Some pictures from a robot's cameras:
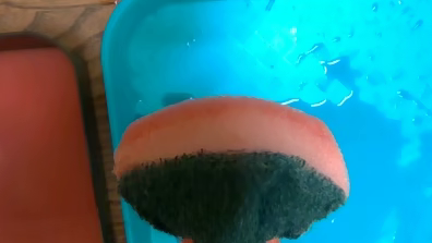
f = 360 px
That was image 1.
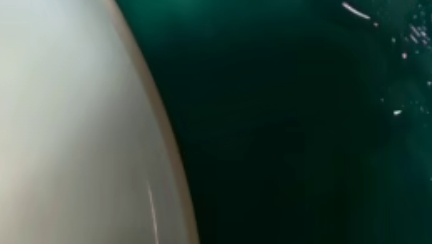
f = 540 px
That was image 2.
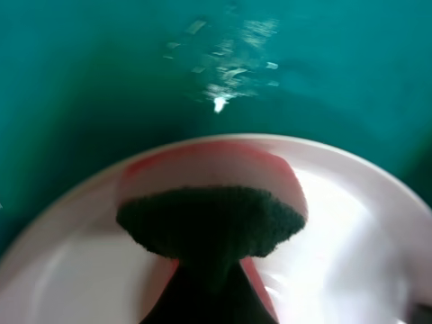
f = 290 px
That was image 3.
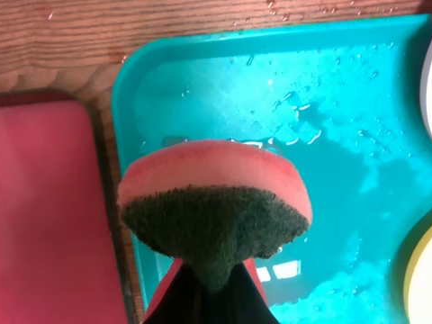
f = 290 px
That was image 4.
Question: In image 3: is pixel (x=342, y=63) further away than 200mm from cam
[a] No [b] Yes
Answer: [a] No

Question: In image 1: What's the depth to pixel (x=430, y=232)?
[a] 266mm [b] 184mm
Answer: [a] 266mm

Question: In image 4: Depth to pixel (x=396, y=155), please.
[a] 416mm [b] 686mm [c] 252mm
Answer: [c] 252mm

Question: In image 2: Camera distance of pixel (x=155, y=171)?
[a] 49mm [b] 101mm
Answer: [b] 101mm

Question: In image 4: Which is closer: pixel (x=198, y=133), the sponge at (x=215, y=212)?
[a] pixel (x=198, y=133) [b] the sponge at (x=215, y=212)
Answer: [b] the sponge at (x=215, y=212)

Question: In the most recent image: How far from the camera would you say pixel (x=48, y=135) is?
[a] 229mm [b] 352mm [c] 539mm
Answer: [a] 229mm

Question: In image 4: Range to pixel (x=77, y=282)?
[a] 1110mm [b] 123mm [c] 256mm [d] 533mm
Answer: [c] 256mm

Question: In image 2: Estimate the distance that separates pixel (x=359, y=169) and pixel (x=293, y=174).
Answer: 11mm

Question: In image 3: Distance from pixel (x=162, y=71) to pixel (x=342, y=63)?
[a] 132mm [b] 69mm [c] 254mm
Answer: [b] 69mm

